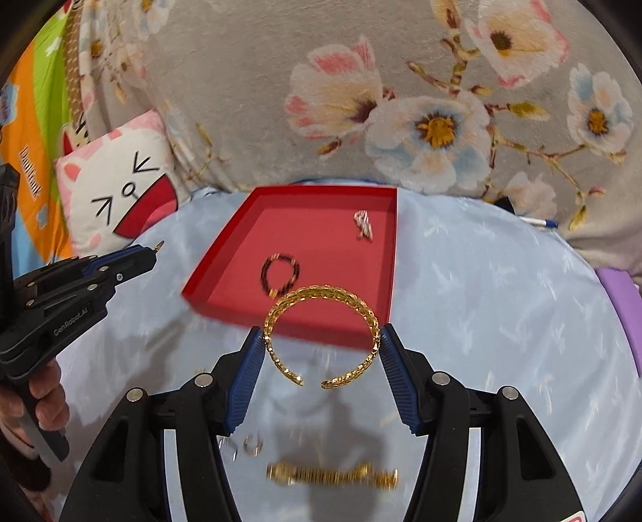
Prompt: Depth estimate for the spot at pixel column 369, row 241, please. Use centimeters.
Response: around 35.3 cm

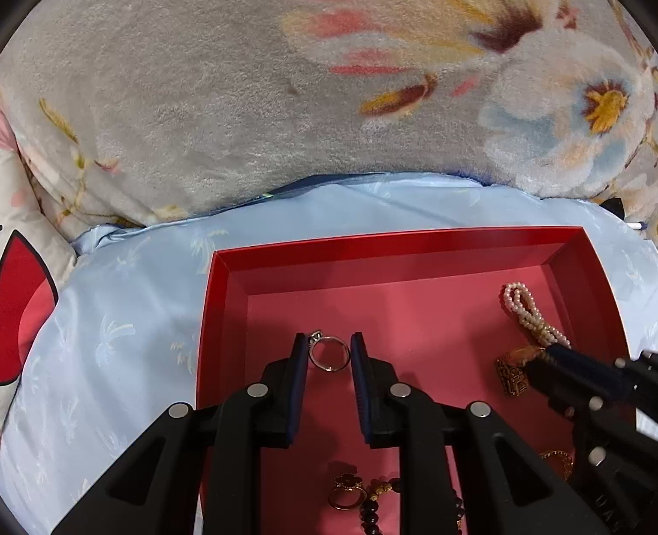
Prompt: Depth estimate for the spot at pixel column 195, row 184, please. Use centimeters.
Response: around 21.6 cm

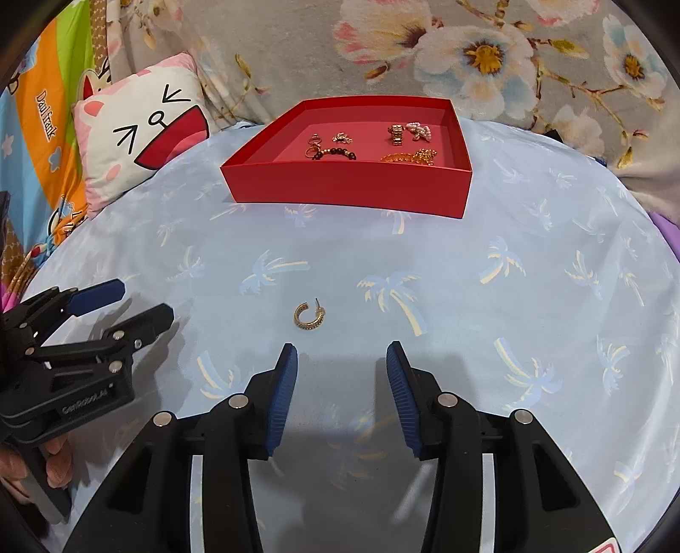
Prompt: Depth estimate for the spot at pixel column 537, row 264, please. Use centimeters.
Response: around 16.9 cm

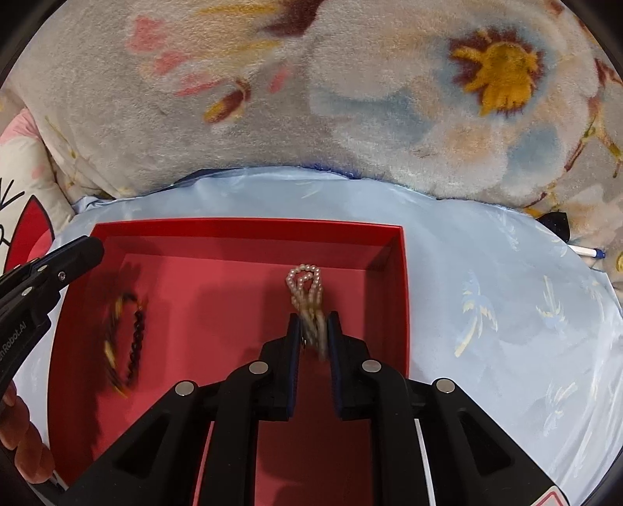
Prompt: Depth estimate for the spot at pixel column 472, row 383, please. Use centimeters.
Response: around 11.4 cm

